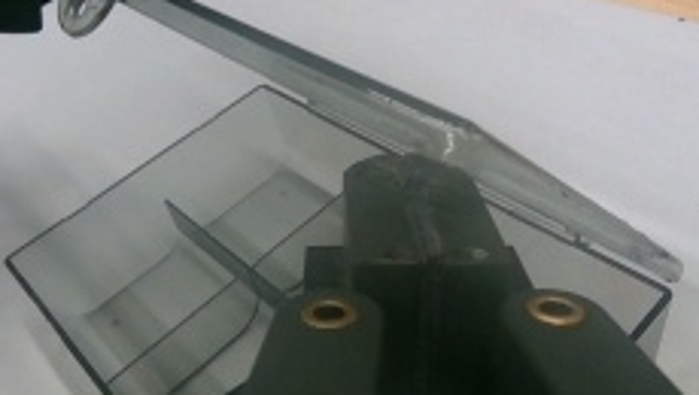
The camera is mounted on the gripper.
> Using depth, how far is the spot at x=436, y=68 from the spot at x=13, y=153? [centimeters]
23.6
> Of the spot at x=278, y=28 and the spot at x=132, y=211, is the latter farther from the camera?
No.
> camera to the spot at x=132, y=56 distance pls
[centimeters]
41.7
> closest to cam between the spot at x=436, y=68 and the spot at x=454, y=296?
spot at x=454, y=296
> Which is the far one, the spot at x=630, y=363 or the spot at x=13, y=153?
spot at x=13, y=153
